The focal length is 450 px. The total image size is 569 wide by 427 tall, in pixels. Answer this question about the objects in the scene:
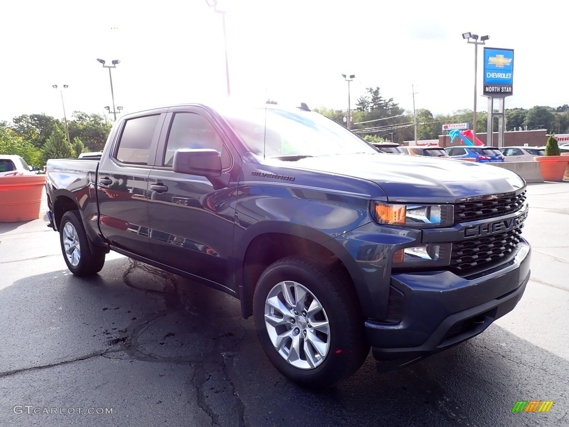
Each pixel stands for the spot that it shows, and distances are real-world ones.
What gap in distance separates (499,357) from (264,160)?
2.19m

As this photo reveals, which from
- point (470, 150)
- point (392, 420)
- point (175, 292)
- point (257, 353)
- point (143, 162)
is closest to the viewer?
point (392, 420)

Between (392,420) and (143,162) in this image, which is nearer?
(392,420)

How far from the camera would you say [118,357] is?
3.37 m

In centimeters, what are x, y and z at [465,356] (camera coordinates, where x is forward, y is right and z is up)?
(324, 132, -104)

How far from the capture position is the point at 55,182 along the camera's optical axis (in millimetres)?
5496

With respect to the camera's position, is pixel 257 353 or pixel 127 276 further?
pixel 127 276

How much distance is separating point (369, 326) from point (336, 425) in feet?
1.95

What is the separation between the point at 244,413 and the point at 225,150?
1.77m

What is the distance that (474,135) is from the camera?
35406 mm

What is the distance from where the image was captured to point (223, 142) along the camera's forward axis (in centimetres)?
331

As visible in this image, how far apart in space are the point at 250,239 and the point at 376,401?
50.3 inches

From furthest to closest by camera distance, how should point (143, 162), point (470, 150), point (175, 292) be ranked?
point (470, 150) > point (175, 292) > point (143, 162)

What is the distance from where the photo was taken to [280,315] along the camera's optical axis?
9.55 ft

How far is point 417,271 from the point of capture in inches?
93.1

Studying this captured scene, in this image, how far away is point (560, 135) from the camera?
7081cm

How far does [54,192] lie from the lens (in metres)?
5.52

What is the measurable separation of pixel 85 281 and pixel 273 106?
320cm

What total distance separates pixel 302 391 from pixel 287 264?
83 centimetres

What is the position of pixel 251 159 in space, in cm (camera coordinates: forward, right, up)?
(309, -23, 38)

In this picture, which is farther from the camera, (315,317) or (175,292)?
(175,292)

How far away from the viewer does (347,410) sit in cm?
264

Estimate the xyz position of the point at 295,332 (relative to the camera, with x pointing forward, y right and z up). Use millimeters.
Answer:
(2852, 73, -763)
